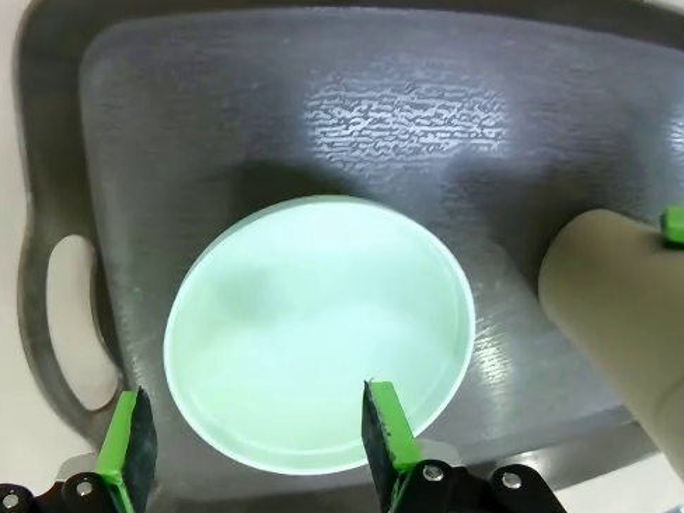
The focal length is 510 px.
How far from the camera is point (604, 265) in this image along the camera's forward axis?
0.20 metres

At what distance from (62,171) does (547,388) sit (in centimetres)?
28.1

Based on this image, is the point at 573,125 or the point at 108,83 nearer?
the point at 108,83

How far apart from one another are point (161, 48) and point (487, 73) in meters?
0.14

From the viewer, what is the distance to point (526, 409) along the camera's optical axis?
11.29 inches

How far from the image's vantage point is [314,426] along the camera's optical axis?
0.665 ft

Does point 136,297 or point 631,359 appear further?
point 136,297

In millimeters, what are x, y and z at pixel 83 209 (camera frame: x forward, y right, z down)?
(191, -106, -20)

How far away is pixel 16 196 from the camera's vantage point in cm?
18.9

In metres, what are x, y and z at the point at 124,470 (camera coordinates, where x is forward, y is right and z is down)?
(0.104, -0.050, 0.050)

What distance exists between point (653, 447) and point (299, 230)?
1.036 feet

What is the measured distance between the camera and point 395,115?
0.21 metres

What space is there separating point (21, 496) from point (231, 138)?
15.2 cm

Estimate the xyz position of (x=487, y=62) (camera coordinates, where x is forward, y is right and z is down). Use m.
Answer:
(0.205, 0.064, -0.084)

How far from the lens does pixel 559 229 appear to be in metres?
0.24

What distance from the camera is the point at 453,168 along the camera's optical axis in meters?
0.22

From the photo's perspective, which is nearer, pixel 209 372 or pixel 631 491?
pixel 209 372

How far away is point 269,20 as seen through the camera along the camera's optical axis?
0.18 metres

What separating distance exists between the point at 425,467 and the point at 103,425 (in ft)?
0.57

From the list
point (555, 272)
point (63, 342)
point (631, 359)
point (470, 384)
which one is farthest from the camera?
point (470, 384)

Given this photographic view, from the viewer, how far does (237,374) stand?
0.626ft

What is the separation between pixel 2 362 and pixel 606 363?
28.7 cm

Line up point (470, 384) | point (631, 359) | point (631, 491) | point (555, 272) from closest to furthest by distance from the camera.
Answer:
point (631, 359)
point (555, 272)
point (470, 384)
point (631, 491)
